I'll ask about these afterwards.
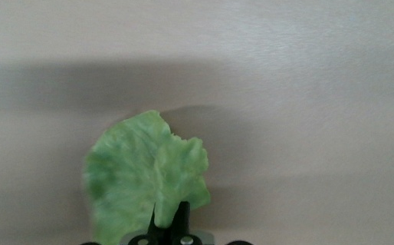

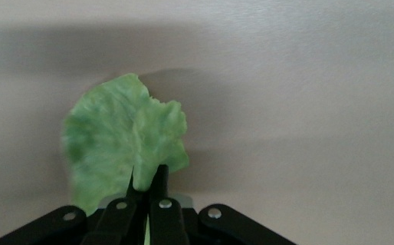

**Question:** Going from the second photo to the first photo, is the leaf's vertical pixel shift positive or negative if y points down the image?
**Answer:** Positive.

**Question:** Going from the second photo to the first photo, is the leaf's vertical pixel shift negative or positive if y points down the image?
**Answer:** Positive.

